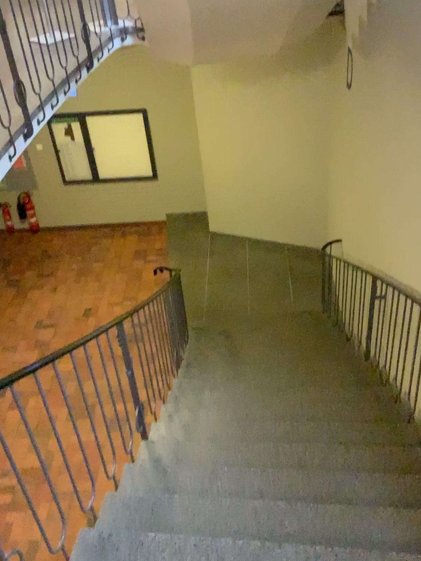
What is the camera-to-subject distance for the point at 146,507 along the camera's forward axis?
8.88 feet

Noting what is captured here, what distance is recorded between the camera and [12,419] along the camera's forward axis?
6.70 feet

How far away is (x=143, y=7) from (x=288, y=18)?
1052 mm

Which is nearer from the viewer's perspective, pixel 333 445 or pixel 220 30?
pixel 333 445

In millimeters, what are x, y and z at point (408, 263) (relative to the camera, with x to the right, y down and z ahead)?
(1273, -111, 3823)

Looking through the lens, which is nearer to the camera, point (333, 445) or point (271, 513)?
point (271, 513)

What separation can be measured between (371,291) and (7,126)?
2918 millimetres

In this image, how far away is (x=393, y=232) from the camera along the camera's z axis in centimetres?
418

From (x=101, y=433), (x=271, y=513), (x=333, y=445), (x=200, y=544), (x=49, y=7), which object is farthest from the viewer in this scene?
(x=49, y=7)

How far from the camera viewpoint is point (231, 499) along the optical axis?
9.02 ft

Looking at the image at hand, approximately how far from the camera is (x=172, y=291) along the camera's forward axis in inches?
196

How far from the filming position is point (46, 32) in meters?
4.24

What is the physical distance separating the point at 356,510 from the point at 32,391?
4.87ft

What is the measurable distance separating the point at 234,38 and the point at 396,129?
62.7 inches

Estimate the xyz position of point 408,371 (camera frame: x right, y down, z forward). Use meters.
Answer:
(1.24, 0.57, 3.73)

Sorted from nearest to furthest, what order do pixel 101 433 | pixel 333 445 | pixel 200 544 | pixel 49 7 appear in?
pixel 200 544 < pixel 101 433 < pixel 333 445 < pixel 49 7

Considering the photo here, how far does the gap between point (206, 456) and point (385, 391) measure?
167 cm

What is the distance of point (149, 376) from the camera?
4037 mm

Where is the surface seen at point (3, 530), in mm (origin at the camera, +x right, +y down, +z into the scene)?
(-656, 797, 1943)

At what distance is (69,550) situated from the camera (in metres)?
2.33

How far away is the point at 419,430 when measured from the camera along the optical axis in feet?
11.4

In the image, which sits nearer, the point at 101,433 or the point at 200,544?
the point at 200,544

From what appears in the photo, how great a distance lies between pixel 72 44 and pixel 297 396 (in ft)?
10.6
